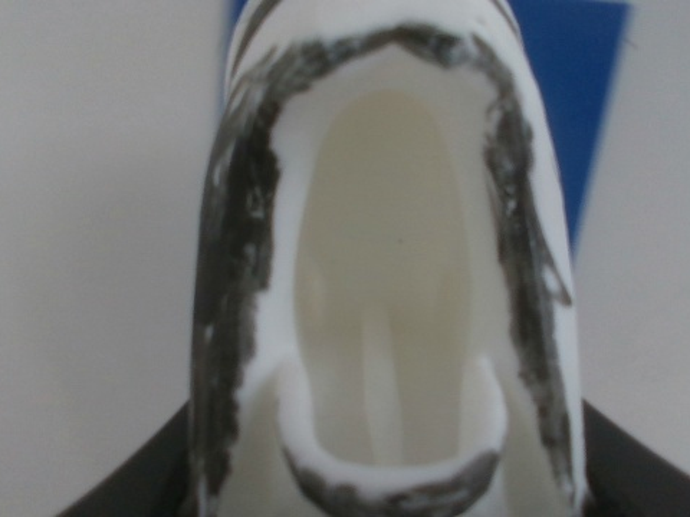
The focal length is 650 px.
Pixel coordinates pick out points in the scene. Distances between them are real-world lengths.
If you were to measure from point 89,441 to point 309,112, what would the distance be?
17.0cm

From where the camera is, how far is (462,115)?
0.088 metres

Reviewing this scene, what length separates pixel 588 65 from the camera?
17.0cm

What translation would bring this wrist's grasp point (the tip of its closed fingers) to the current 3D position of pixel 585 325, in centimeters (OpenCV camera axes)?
(6.3, -1.2, 6.7)

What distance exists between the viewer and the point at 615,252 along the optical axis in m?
0.181

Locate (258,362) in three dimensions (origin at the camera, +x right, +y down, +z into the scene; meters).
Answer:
(-0.010, 0.012, 0.075)

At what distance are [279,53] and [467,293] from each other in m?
0.045

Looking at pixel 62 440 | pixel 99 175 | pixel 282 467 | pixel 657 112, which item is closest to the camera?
pixel 282 467

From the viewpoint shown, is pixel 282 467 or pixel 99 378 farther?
pixel 99 378

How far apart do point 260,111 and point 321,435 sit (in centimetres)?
4.2

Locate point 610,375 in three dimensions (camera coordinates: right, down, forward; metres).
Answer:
(0.077, 0.034, 0.189)

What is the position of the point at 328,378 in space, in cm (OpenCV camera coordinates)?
(-0.2, 1.8, 9.5)

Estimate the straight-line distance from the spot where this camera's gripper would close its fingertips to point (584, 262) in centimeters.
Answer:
9.3

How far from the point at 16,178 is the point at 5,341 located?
2.06 inches

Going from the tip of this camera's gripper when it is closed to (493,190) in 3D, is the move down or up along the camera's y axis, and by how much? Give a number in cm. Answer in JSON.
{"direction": "up", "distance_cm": 4.1}

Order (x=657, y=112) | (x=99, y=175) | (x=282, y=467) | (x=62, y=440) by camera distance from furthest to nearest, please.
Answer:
(x=62, y=440)
(x=99, y=175)
(x=657, y=112)
(x=282, y=467)

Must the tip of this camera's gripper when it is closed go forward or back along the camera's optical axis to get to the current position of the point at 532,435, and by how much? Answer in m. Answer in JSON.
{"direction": "back", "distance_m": 0.026}

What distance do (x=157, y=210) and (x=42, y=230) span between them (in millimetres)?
37

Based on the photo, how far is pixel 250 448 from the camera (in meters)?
0.072

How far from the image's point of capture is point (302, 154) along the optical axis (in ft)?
0.268

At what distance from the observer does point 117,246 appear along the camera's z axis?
0.196 meters

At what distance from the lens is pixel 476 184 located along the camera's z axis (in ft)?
0.296

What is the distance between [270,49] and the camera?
84mm

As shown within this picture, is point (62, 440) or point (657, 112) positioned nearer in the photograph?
point (657, 112)

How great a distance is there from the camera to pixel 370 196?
0.110 meters

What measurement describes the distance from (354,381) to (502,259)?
0.029 metres

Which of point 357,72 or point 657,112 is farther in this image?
point 657,112
